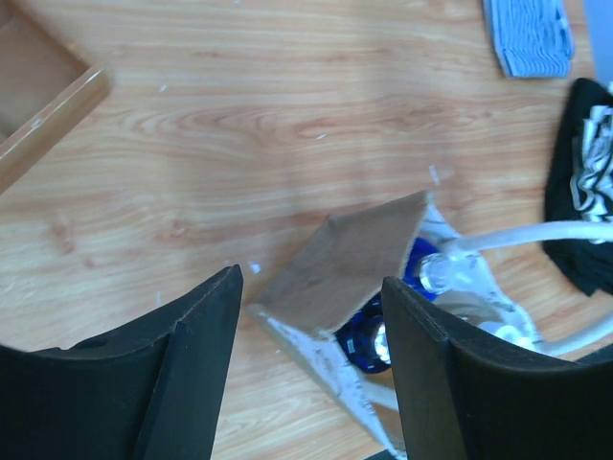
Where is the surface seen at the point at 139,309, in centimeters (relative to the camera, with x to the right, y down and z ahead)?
(-15.3, 6.7, 32.8)

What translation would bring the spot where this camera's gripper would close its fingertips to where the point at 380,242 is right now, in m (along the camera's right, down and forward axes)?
(0.053, -0.011, 0.137)

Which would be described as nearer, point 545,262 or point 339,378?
point 339,378

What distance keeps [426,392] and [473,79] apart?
521 mm

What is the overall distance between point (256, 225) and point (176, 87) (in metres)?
0.152

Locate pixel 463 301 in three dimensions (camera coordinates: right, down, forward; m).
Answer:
(0.113, 0.051, 0.280)

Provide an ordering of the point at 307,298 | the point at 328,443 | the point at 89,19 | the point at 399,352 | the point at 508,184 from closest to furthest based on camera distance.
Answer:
the point at 399,352 < the point at 307,298 < the point at 89,19 < the point at 328,443 < the point at 508,184

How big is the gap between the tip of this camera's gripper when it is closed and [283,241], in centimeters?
23.7

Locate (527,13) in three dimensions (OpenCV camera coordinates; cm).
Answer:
(31.0, -31.7, 53.3)

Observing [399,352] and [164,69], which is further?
[164,69]

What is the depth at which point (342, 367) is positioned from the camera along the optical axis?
23.3cm

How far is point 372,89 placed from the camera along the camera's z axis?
1.446ft

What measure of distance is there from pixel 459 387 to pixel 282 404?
1.102 ft

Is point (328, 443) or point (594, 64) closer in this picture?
point (328, 443)

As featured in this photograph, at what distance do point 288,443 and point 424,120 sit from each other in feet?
1.309

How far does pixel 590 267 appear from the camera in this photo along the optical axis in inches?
20.27

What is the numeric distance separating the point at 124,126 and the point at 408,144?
0.311 m

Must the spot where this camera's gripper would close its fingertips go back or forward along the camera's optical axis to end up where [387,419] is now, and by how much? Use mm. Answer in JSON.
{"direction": "forward", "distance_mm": 96}

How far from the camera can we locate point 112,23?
0.338 metres

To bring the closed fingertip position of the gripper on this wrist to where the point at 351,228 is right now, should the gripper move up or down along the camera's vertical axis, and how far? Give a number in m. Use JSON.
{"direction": "up", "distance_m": 0.023}

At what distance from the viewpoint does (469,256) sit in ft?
0.866

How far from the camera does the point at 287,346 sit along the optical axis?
1.204 ft

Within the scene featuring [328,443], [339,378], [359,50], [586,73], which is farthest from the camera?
[586,73]

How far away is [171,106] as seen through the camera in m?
0.352

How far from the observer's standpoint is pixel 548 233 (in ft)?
0.692

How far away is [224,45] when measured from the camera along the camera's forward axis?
37.6 cm

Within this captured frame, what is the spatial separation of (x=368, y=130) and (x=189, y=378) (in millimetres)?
388
